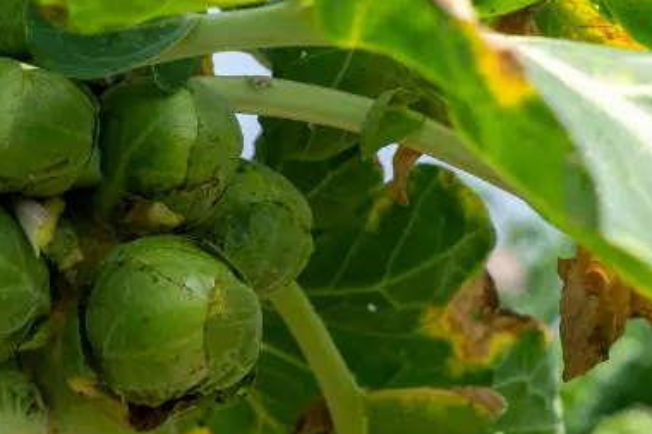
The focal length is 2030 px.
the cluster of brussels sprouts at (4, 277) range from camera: 35.3 centimetres
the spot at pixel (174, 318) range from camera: 35.0 centimetres
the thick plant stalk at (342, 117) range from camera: 40.2 centimetres
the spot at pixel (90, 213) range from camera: 38.3 centimetres
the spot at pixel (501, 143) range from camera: 29.0 centimetres
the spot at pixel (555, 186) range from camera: 28.1 centimetres
